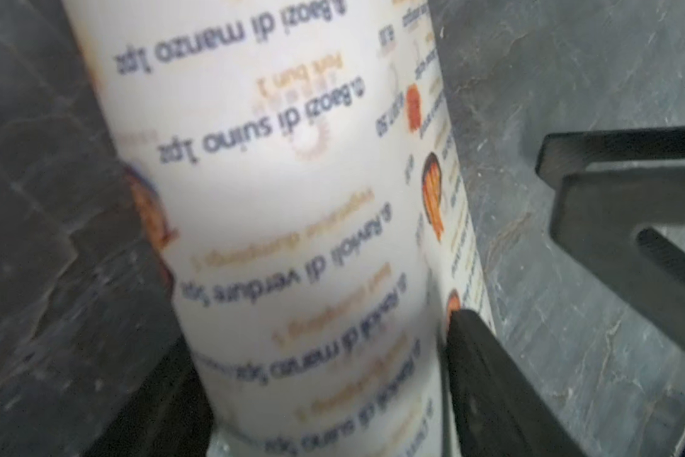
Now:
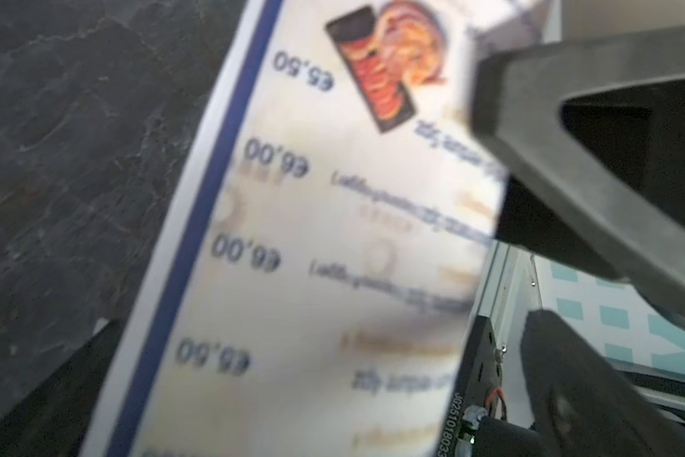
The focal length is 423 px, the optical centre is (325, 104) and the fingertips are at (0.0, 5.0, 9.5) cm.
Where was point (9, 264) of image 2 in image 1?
[97, 289]
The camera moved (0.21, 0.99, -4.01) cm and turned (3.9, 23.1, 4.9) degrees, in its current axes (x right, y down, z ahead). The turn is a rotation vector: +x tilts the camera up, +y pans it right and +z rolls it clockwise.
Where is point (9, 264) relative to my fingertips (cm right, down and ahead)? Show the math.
Match in image 1: (97, 289)
Lens distortion: small
Corrected for the turn = (97, 289) rotated by (-3.9, -23.1, -4.9) degrees = (-195, 448)
Parallax in x = -195 - 9 = -204 px
Pixels from centre = -195 - 325 = -520 px
Depth = (focal length · move right - pixels from centre · move ahead) / parallax = (423 · 0.21 - (-520) · (-4.01)) / (-204) = (88.83 - 2085.2) / (-204) = -1996.37 / (-204) = 9.8 cm
Right of the camera ≈ -7.4 cm
Down from the camera ≈ 3.5 cm
From the fingertips = (right, down, depth) - fingertips = (-7.4, 3.5, 9.8) - (0.0, 5.0, 9.5) = (-7.4, -1.5, 0.3) cm
Is that point where the fingertips would close? no
